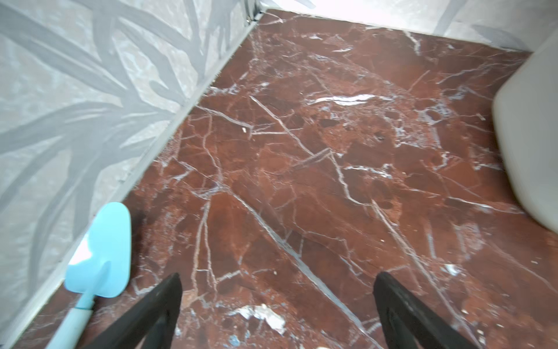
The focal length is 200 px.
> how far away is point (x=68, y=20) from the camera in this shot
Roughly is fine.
It's roughly 21 cm from the lens.
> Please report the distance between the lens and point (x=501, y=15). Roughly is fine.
It's 32 cm away.
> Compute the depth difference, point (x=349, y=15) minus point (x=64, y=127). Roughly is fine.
I'd say 16 cm.
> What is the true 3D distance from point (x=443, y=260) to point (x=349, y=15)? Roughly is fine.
Roughly 43 cm in a straight line.
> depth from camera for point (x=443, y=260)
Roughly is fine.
About 20 cm from the camera.
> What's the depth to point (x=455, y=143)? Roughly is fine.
Roughly 25 cm from the viewpoint.
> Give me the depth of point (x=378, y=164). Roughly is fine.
Close to 25 cm.
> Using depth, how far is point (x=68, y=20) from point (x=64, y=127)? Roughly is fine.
11 cm
